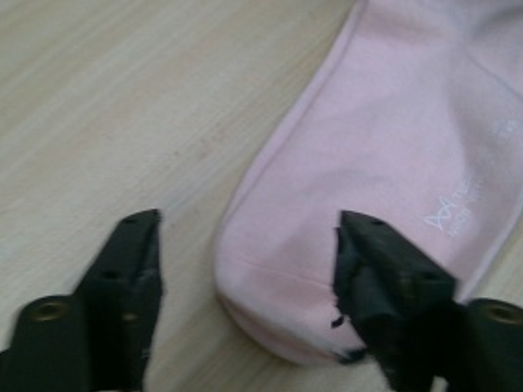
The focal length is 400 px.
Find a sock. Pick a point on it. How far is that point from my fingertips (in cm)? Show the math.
Where the fingertips would meet: pixel (248, 248), depth ~ 11.4 cm
Sock: pixel (411, 139), depth ~ 15.3 cm
Ahead = object depth - fingertip depth = 15.3 - 11.4 = 3.9 cm
Right of the fingertips ~ 6.6 cm
Down from the fingertips ~ -3.9 cm
Total distance = sqrt(ahead**2 + right**2 + down**2) = sqrt(3.9**2 + 6.6**2 + (-3.9)**2) = 8.6 cm
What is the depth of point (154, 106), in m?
0.16
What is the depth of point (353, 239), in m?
0.09
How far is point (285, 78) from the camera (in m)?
0.16
